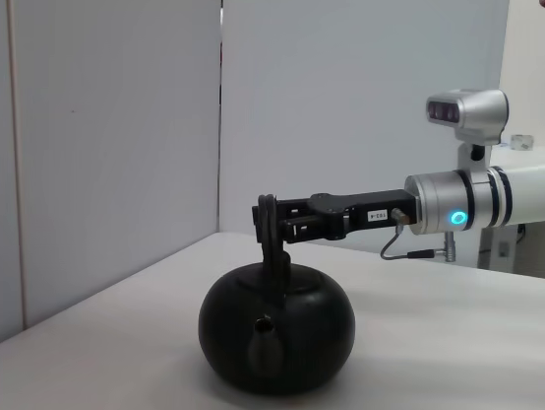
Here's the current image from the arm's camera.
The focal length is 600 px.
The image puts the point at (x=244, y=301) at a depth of 46.1 centimeters.
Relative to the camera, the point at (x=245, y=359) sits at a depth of 45.6 centimeters.
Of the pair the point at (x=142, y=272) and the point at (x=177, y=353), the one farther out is the point at (x=142, y=272).
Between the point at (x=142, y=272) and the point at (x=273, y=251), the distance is 34.5 centimeters.
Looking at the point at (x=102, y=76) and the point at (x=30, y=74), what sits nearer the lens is the point at (x=30, y=74).
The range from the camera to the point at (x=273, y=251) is 48.1 centimeters.
